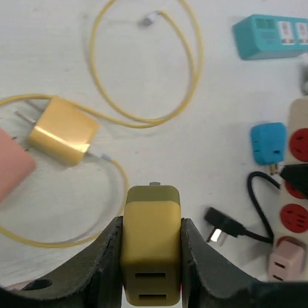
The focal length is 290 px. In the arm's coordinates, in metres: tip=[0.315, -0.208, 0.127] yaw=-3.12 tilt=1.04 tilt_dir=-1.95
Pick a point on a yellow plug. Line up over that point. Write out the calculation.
Yellow plug: pixel (151, 223)
Spot straight below the gripper: (78, 210)
Gap right in the image ≈ -0.015 m, after correcting for the viewing angle (in raw pixels, the point is right of the landing spot)
Gap up in the image ≈ 0.001 m
Image right, in the arm's axes = (cos(yaw), sin(yaw)) = (cos(-3.12), sin(-3.12)) = (-1.000, -0.022)
Image up, in the arm's axes = (-sin(yaw), cos(yaw)) = (0.022, -1.000)
Move = gap right × image right + gap up × image up = -0.015 × (-1.000, -0.022) + 0.001 × (0.022, -1.000) = (0.015, -0.001) m
Goal = tip + move = (0.315, -0.208) + (0.015, -0.001) = (0.330, -0.209) m
Distance to move = √(0.015² + (-0.001)²) = 0.015 m
Lined up before the move (within 0.02 m)? 0.015 < 0.02, so yes
